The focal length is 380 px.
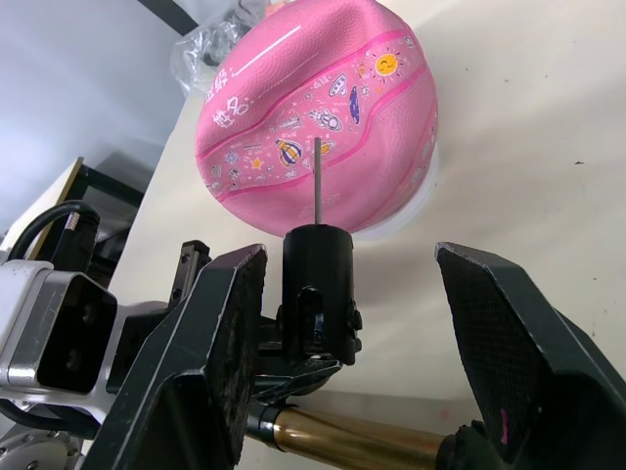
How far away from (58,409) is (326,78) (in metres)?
0.239

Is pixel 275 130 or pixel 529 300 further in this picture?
pixel 275 130

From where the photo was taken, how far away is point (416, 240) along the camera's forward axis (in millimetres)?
270

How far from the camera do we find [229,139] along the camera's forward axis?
0.278m

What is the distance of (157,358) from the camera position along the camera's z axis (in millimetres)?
61

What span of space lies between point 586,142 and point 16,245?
309mm

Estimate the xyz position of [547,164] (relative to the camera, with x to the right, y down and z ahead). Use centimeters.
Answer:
(14.3, -3.8, 22.8)

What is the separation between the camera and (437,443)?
0.609ft

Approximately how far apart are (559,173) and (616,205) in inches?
1.42

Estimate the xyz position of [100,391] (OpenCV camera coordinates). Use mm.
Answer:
(-91, 70, 161)

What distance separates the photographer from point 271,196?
27.0 cm

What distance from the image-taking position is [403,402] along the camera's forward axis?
0.739 feet

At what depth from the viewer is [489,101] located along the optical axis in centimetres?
27.7

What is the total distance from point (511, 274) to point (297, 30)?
0.208 m

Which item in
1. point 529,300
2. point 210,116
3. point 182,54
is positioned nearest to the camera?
point 529,300

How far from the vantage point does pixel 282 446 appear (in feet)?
0.804

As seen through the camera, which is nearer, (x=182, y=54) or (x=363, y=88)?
(x=363, y=88)
